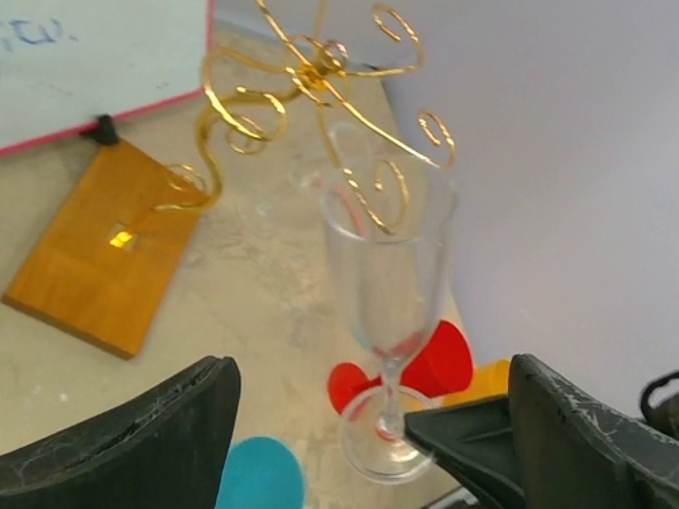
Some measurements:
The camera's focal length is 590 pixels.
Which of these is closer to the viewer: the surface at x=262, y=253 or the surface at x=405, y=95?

surface at x=262, y=253

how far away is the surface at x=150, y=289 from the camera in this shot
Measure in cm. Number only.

59.9

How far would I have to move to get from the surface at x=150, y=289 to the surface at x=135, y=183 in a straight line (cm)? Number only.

11.6

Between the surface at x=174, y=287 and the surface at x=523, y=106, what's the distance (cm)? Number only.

61.5

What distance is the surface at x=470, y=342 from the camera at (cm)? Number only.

100.1

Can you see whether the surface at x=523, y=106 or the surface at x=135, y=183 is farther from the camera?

surface at x=523, y=106

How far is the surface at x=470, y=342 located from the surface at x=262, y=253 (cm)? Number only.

44.5

